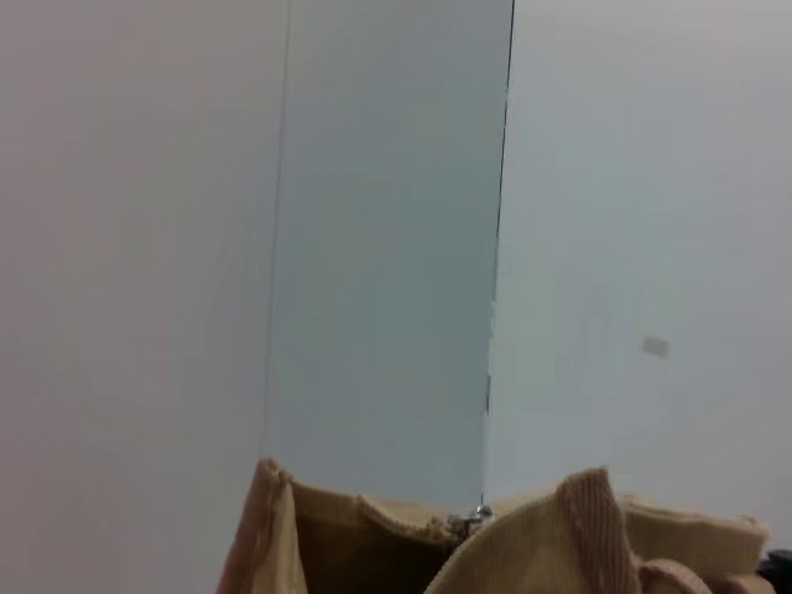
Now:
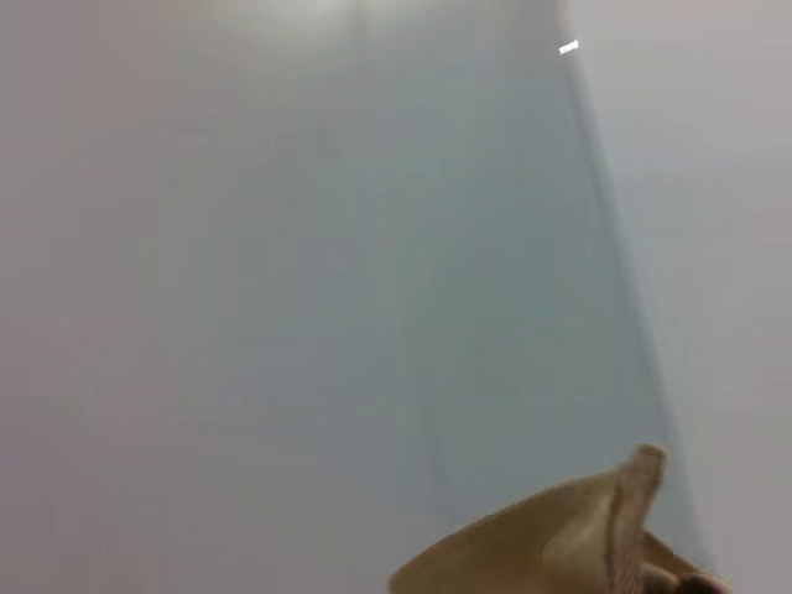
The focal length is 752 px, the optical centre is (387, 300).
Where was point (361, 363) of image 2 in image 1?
[235, 81]
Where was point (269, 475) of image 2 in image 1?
[106, 152]
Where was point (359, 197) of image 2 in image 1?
out of view
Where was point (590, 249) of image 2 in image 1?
[495, 68]
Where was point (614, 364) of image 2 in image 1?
[477, 186]
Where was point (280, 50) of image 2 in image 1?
out of view
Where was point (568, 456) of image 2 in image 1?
[407, 250]
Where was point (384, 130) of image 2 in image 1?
out of view
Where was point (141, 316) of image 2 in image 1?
out of view
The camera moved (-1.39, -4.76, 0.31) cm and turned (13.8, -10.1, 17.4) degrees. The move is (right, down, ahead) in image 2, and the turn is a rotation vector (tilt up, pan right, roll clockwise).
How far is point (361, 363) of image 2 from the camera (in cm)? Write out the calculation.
Same point in image 1: (235, 81)
Lens distortion: small
Without the rotation = (235, 81) rotated by (-13.8, 10.1, -17.4) degrees = (343, 301)
Disparity in y = 301 - 363 = -62 px
Pixels from centre = 301 - 300 = 1 px
Depth = (focal length × move down - pixels from centre × move ahead) / disparity = (752 × (-4.76) - 1 × 0.31) / (-62) = (-3579.52 - 0.31) / (-62) = -3579.83 / (-62) = 57.7 cm
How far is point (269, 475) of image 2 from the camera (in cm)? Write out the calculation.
Same point in image 1: (106, 152)
Lens distortion: small
Without the rotation = (106, 152) rotated by (-13.8, 10.1, -17.4) degrees = (246, 402)
Disparity in y = 402 - 475 = -73 px
Pixels from centre = 402 - 300 = 102 px
Depth = (focal length × move down - pixels from centre × move ahead) / disparity = (752 × (-4.76) - 102 × 0.31) / (-73) = (-3579.52 - 31.62) / (-73) = -3611.14 / (-73) = 49.5 cm
